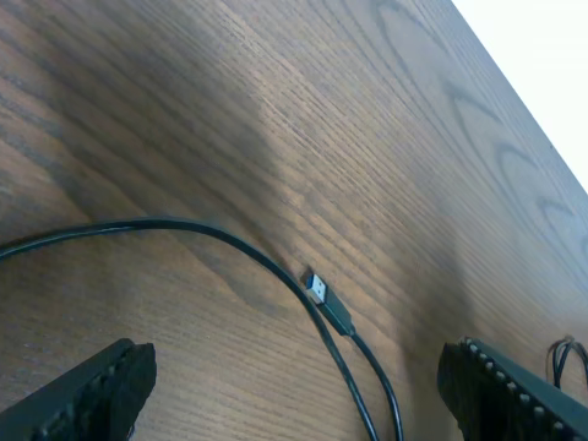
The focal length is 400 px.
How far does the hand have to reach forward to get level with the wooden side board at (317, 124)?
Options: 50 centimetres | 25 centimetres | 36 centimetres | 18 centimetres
18 centimetres
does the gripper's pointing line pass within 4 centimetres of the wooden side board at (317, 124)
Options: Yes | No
Yes
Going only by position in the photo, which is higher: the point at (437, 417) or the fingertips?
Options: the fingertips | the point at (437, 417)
the fingertips
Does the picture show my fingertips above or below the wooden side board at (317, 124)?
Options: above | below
below
